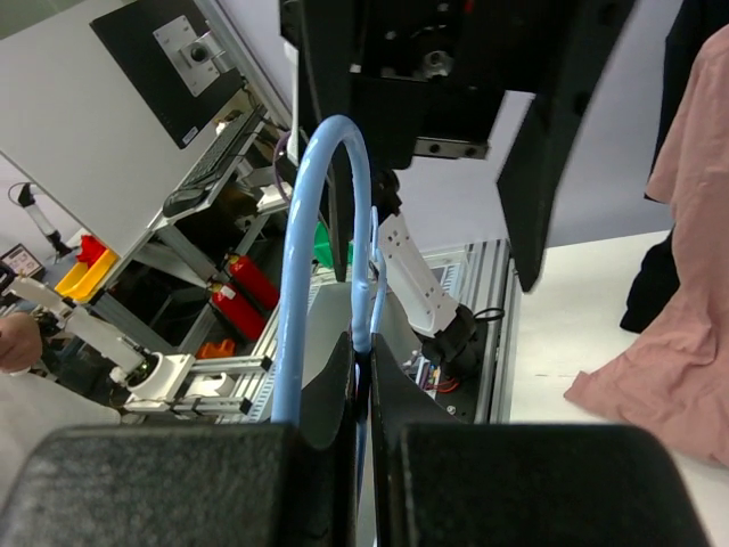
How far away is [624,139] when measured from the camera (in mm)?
696

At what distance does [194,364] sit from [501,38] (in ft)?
3.671

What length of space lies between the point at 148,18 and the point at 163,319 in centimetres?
230.8

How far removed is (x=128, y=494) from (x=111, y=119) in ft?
8.310

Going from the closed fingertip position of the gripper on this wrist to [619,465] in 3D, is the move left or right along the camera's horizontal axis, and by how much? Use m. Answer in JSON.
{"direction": "right", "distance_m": 0.020}

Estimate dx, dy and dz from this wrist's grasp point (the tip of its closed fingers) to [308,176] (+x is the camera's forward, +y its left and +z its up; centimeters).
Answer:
(-6.4, 1.0, 3.9)

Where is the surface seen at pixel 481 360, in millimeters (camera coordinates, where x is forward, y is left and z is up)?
(746, -188, -138)

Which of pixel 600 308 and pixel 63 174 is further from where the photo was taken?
pixel 63 174

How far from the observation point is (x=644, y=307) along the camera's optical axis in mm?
661

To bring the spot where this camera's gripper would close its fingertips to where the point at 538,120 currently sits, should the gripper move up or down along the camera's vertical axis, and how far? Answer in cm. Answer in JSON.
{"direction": "up", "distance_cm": 8.8}

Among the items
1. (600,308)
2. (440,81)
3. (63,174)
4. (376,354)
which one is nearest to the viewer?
(376,354)

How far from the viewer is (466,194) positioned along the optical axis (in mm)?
875

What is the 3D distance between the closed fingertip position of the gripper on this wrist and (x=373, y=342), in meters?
0.023

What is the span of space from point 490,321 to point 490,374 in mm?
107

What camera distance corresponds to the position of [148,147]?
2.283m

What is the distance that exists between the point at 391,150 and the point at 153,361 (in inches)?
40.98

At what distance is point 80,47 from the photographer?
2.004 m

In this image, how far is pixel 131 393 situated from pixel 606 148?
113.6cm

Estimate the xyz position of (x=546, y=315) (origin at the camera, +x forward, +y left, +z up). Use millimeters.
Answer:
(754, -300, -62)

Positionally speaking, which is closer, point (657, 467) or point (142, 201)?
point (657, 467)

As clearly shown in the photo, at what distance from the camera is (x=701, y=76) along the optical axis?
420mm

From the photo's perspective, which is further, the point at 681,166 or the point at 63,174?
the point at 63,174

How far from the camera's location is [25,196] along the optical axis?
2.671m

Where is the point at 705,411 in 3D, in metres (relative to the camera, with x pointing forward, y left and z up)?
(0.505, -0.386, -0.153)

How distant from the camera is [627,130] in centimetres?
68.5

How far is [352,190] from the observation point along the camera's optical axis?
17.4cm

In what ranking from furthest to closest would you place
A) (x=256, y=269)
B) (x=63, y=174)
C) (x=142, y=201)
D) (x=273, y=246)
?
(x=273, y=246), (x=256, y=269), (x=142, y=201), (x=63, y=174)
